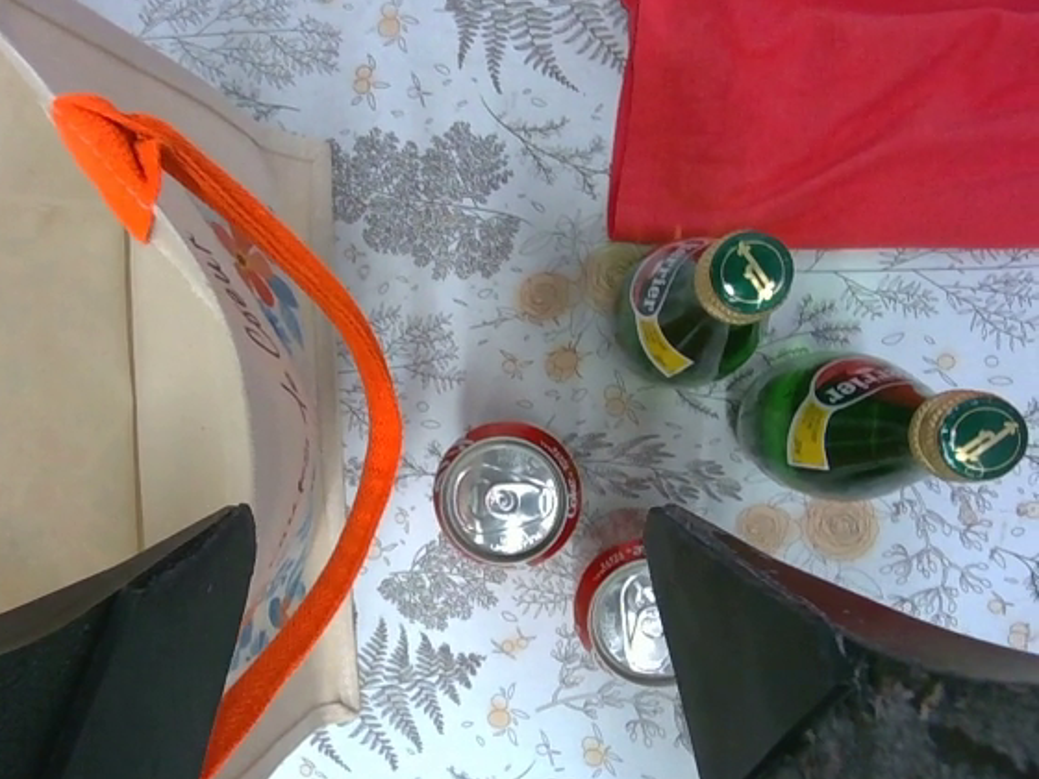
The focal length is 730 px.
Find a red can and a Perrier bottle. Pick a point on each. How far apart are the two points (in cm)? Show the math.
Red can: at (506, 482), depth ≈ 30.5 cm
Perrier bottle: at (839, 426), depth ≈ 27.1 cm
Offset in the image plane ≈ 12.6 cm
Depth offset = 30.5 - 27.1 = 3.4 cm
Straight-line distance = √(offset in the image plane² + depth offset²) = √(12.6² + 3.4²) = 13.1 cm
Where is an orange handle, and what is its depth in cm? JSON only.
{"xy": [123, 150], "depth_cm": 18.7}
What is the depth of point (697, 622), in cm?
12.1
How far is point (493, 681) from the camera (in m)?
0.425
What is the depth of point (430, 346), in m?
0.424
